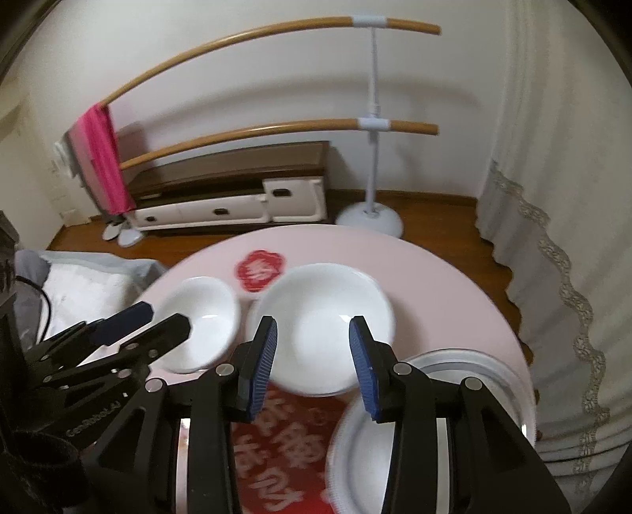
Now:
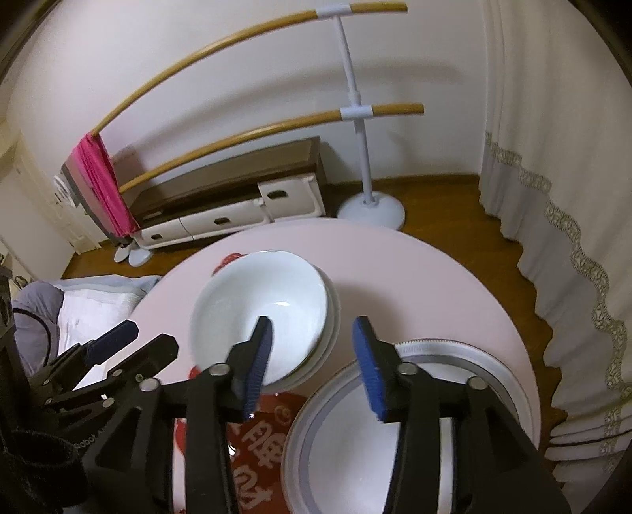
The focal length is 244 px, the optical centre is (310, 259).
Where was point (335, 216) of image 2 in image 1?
[334, 221]
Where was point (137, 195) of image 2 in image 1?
[137, 174]
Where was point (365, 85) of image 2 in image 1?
[383, 99]
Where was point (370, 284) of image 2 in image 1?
[400, 296]
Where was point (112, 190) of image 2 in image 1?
[113, 165]
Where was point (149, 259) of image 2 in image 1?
[139, 240]
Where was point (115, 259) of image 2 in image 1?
[104, 237]
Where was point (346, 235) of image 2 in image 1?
[376, 247]
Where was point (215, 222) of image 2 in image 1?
[214, 212]
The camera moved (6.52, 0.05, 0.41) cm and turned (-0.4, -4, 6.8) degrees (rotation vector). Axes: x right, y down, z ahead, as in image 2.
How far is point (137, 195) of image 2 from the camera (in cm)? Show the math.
Match in image 1: (137, 174)
Lens distortion: too large to triangulate
Depth ≈ 152.8 cm
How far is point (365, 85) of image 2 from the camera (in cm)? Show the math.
Match in image 1: (383, 99)
Lens distortion: too large to triangulate
Depth ≈ 100.5 cm
